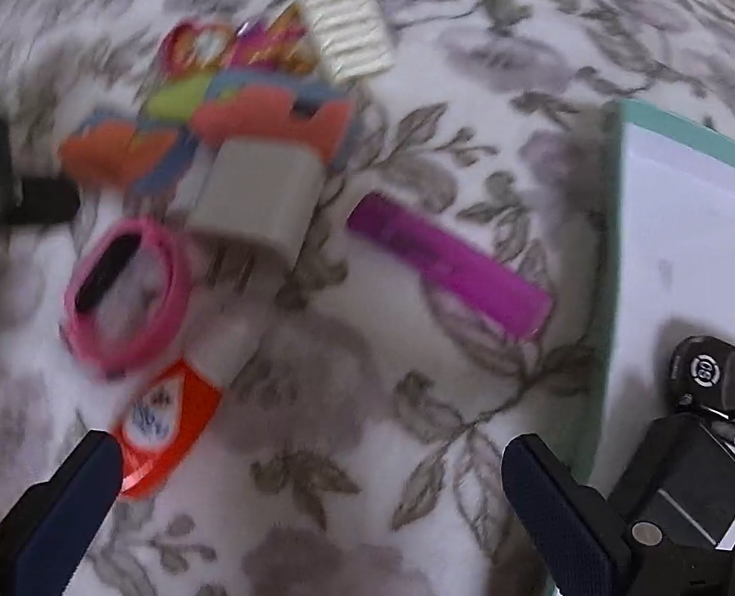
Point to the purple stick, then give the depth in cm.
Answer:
[449, 265], 16 cm
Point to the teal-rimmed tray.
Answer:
[616, 251]
